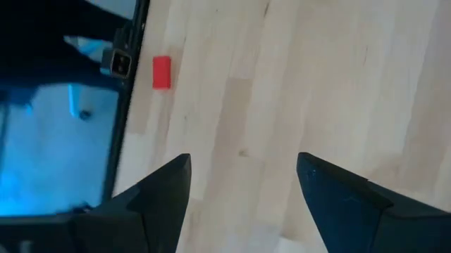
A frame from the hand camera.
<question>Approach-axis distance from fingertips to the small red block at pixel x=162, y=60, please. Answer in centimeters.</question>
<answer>35.4 cm</answer>
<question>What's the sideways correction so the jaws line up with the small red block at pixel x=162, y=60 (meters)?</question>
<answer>0.132 m left</answer>
